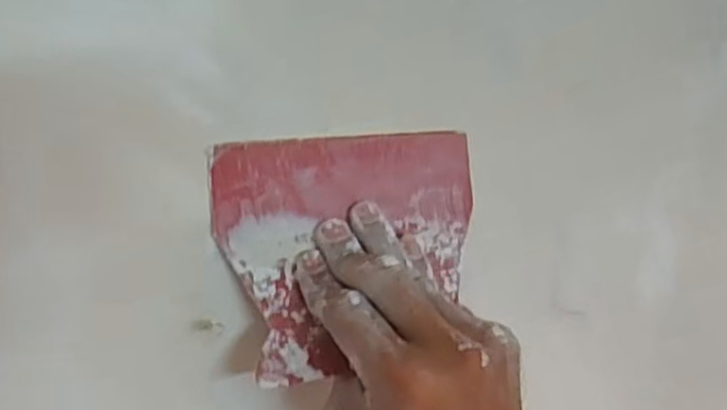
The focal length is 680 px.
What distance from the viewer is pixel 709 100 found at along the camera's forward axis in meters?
0.39

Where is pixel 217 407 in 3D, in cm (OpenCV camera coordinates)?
(-6.8, 9.4, 31.4)

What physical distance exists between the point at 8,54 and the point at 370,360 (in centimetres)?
18.6

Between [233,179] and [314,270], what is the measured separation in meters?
0.05

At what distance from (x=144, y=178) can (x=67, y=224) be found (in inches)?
1.46

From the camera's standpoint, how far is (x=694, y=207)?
1.306 ft

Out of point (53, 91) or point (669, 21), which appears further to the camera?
point (669, 21)

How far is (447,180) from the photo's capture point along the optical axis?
32.8cm

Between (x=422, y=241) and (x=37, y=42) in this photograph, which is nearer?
(x=37, y=42)

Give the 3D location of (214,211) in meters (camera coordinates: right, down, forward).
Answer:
(-0.064, 0.003, 0.291)

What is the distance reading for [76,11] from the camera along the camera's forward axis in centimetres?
27.4

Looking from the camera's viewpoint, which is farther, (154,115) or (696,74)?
(696,74)

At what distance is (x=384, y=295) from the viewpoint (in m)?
0.26

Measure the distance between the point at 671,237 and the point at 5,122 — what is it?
35.3cm

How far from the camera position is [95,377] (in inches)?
11.66

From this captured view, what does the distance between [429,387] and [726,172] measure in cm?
26.6

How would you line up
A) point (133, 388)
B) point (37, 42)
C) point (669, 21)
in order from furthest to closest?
point (669, 21), point (133, 388), point (37, 42)

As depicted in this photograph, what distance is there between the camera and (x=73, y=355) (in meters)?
0.29

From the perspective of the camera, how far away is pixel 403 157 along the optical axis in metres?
0.32

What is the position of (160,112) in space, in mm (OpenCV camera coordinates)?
(-88, -40, 294)

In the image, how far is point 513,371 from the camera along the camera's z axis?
27.2 centimetres

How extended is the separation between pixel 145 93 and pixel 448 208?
0.15 metres

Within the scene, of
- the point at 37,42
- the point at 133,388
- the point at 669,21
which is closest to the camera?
the point at 37,42
